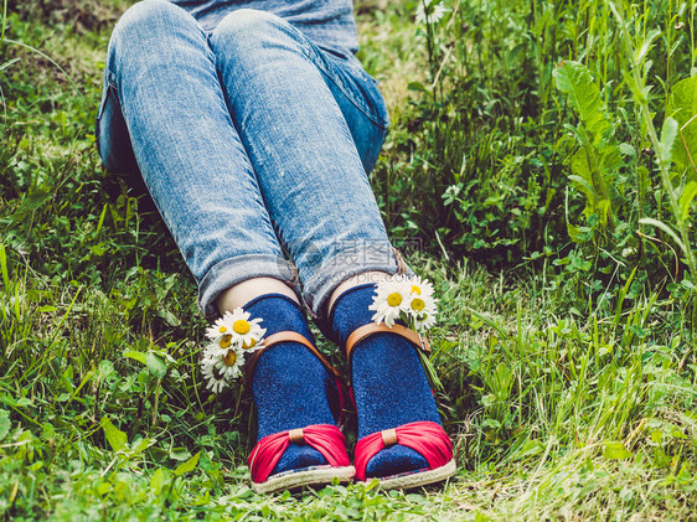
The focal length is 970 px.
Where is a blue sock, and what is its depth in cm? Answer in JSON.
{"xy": [383, 381], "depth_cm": 94.9}
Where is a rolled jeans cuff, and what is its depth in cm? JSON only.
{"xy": [349, 270], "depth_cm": 98.6}
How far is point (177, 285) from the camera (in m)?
1.14
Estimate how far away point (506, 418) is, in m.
0.97
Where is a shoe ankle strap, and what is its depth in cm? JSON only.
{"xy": [287, 339], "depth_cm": 96.1}
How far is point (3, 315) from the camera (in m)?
0.99
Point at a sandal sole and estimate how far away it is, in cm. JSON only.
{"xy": [304, 479], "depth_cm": 89.5}
